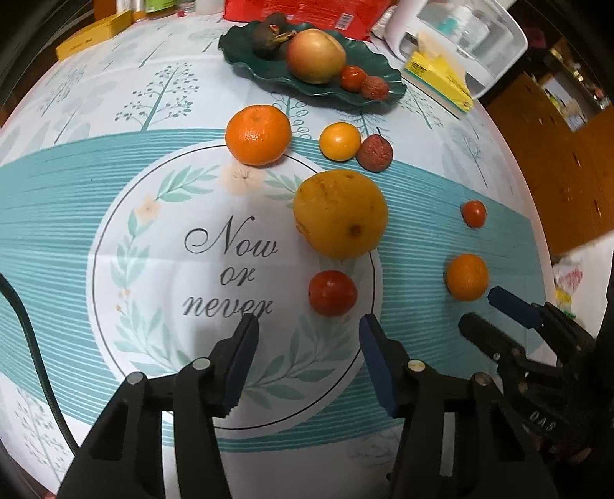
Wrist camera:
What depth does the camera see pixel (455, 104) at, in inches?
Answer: About 11.0 in
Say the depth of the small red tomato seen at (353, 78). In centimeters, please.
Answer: About 19.4 cm
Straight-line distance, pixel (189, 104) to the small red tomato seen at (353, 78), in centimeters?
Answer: About 17.0 cm
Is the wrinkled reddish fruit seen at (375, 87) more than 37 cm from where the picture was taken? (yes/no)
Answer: No
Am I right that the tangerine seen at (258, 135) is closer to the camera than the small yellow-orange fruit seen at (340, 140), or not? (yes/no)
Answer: Yes
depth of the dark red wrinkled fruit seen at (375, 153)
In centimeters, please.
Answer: About 16.9 cm
